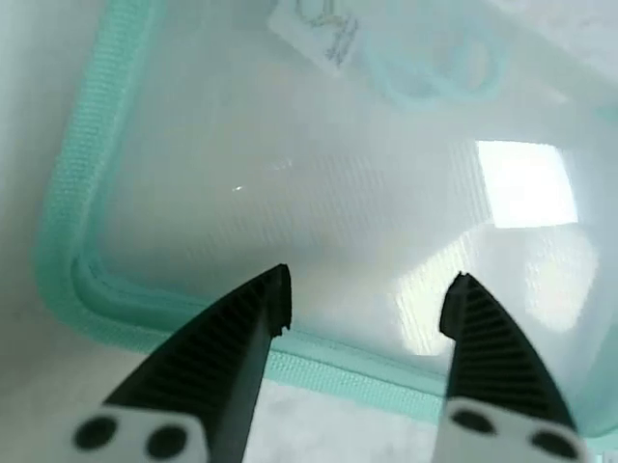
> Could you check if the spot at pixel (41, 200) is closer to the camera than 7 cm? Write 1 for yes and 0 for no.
0
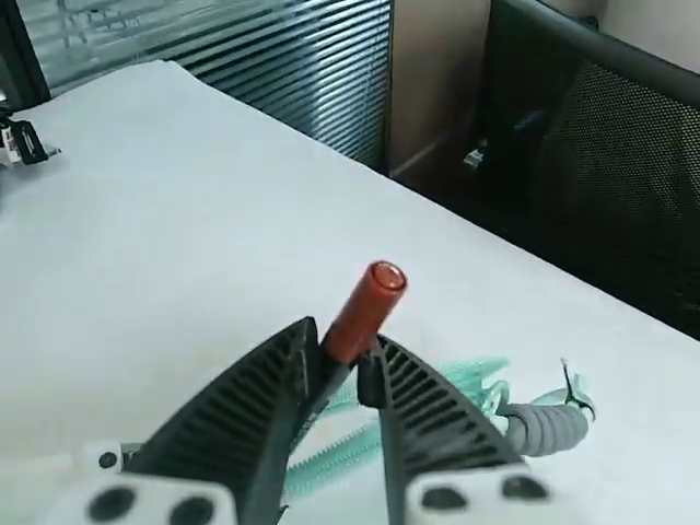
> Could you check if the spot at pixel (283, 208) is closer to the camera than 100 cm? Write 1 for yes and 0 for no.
1
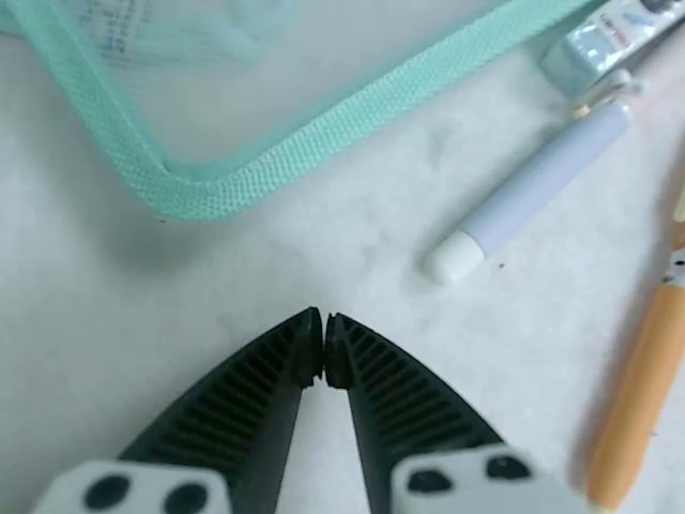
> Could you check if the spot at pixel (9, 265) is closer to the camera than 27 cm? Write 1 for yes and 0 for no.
1
